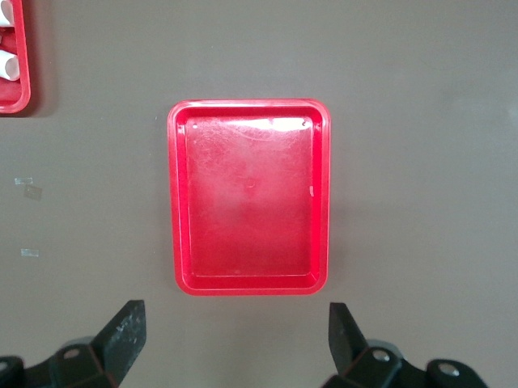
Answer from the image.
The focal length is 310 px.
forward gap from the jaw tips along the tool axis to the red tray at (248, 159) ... 15.4 in
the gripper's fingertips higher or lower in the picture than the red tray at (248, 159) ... lower
